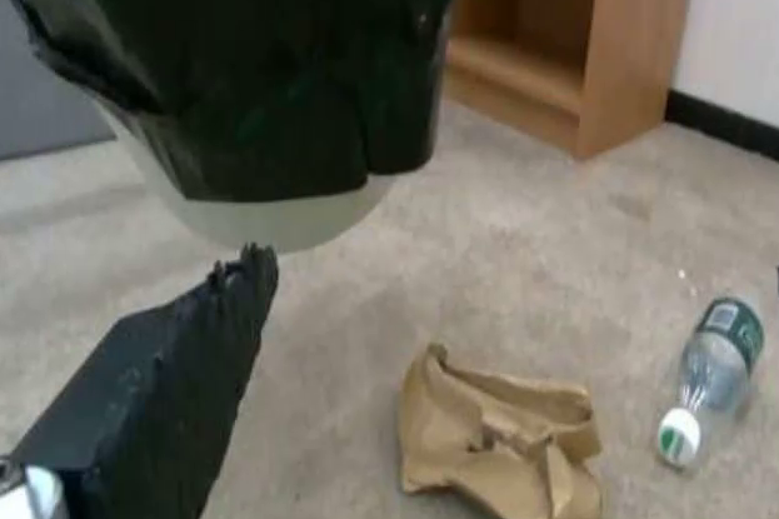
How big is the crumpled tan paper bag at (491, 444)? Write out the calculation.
Real span: about 15.8 cm
Edge pixels: (397, 416), (598, 477)
Apparent span = sqrt((598 - 397)^2 + (477 - 416)^2) = 210 px
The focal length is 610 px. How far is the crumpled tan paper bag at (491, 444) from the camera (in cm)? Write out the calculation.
Distance = focal length * real span / apparent span = 610 * 15.8 / 210 = 45.9 cm
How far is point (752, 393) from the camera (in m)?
0.59
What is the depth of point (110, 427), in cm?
7.6
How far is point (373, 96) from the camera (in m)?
0.25
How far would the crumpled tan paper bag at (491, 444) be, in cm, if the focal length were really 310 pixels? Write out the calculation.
Distance = focal length * real span / apparent span = 310 * 15.8 / 210 = 23.3 cm
